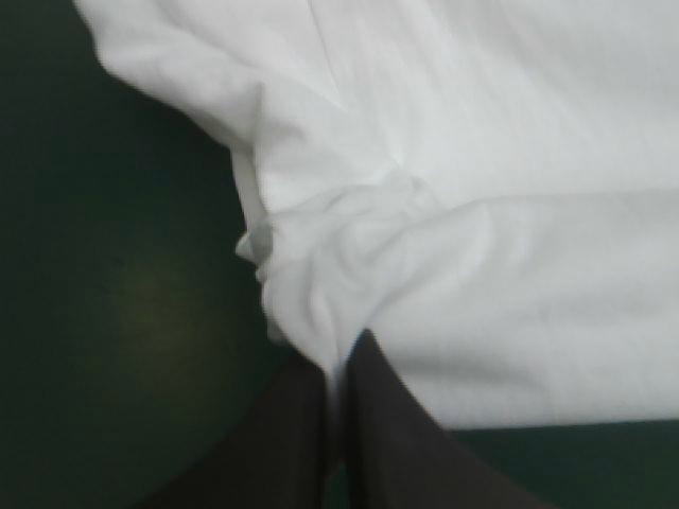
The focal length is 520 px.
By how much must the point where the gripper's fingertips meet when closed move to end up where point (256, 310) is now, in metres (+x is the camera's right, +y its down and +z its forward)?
(-0.033, 0.002, 0.092)

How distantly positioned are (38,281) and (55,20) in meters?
0.10

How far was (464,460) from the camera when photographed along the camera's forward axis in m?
0.07

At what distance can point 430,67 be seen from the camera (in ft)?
0.61

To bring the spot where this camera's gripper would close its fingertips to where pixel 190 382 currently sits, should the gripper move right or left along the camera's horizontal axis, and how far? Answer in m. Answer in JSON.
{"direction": "left", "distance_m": 0.061}

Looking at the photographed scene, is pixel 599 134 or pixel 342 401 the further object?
pixel 599 134

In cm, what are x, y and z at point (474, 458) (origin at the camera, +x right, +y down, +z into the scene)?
(1.9, 3.1, 7.0)

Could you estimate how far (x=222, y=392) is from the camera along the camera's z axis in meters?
0.22

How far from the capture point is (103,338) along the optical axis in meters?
0.22

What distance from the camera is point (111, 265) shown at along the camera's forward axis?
0.21m

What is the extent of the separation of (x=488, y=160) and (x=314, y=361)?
0.12 m

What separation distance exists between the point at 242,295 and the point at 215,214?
0.03 m

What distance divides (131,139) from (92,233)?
0.136ft

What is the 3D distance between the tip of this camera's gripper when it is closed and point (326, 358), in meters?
0.02

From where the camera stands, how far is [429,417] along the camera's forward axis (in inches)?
3.20

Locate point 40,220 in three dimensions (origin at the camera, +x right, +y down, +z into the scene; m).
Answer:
(-0.118, -0.003, 0.213)

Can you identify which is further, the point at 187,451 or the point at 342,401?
the point at 187,451

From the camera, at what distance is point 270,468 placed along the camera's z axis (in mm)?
67

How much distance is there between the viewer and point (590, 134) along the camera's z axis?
0.620 ft

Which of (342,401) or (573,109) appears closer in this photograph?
(342,401)

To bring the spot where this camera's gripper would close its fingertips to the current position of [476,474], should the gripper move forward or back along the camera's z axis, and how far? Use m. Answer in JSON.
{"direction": "back", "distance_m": 0.055}

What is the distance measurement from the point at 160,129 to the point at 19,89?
0.187 ft

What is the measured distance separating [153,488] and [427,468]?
19.3 centimetres

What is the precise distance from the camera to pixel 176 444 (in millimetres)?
219

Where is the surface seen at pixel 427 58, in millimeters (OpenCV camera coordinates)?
(32, -60, 186)
